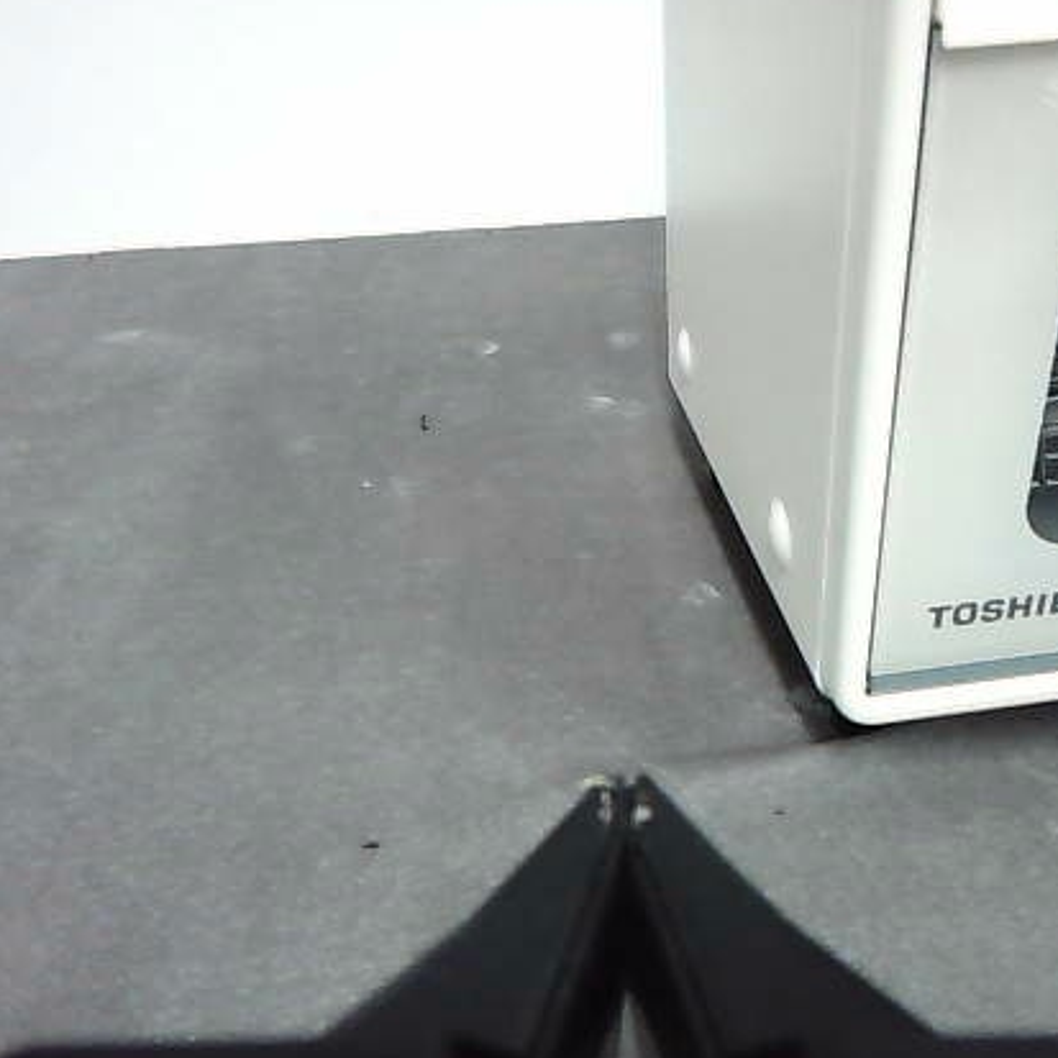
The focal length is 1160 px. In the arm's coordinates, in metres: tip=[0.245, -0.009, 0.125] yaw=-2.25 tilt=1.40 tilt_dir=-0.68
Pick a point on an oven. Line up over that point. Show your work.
Oven: at (1046, 252)
Where the gripper would land: below the picture
Offset right in the picture ~ 0.079 m
Offset up in the picture ~ 0.124 m
Picture right, in the arm's axes = (cos(yaw), sin(yaw)) = (cos(-2.25), sin(-2.25)) = (-0.628, -0.778)
Picture up, in the arm's axes = (-sin(yaw), cos(yaw)) = (0.778, -0.628)
Move = offset right * picture right + offset up * picture up = 0.079 * (-0.628, -0.778) + 0.124 * (0.778, -0.628) = (0.047, -0.139) m
Goal = tip + move = (0.245, -0.009) + (0.047, -0.139) = (0.292, -0.148) m
Distance to move = sqrt(0.047**2 + (-0.139)**2) = 0.147 m
Lined up to begin with (within 0.02 m)? 0.147 >= 0.02, so no
